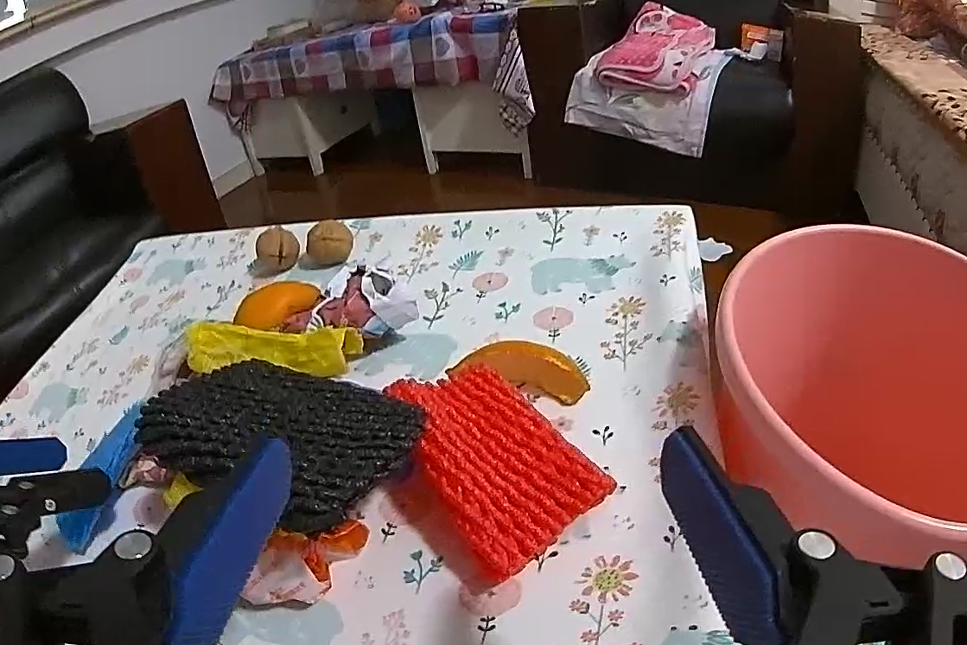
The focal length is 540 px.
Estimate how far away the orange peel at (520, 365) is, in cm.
26.1
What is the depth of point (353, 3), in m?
2.000
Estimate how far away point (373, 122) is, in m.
2.254
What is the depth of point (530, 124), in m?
1.482
